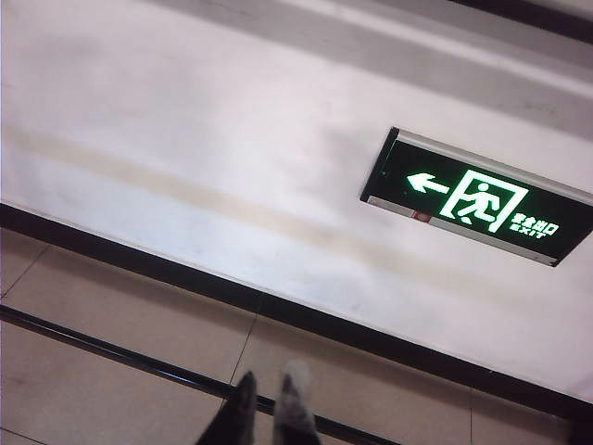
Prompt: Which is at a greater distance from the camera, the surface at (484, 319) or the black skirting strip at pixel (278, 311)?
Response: black skirting strip at pixel (278, 311)

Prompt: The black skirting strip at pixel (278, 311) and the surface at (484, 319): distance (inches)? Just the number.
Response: 20.0

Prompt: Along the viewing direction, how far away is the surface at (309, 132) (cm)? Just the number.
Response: 73.5

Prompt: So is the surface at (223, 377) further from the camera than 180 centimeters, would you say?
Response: No.

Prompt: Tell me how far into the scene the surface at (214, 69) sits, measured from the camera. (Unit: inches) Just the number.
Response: 27.4

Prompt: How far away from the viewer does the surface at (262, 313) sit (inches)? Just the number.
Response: 46.0

